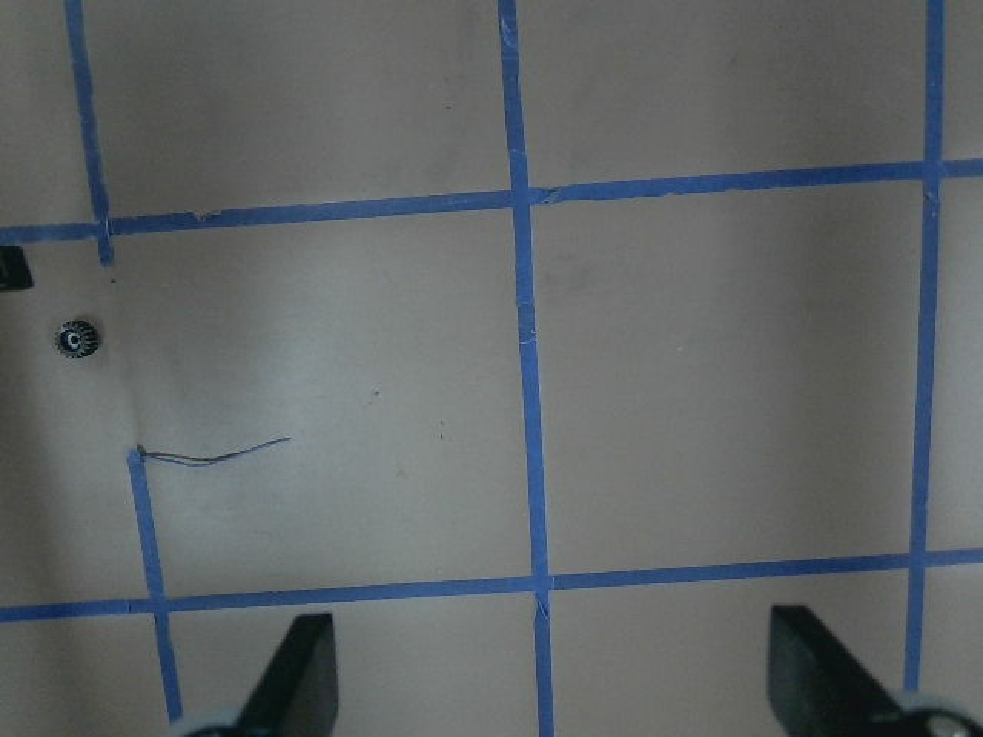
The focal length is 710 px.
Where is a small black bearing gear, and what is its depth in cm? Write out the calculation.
Position in the image: (77, 341)
Edge pixels: (56, 338), (99, 338)
Apparent size = 99 - 56 = 43 px
Physical size ≈ 2.4 cm
Depth = focal length × physical size / apparent size = 710 × 2.4 / 43 = 39.6 cm
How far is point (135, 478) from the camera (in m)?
0.44
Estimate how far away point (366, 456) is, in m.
0.44
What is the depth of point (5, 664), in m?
0.47
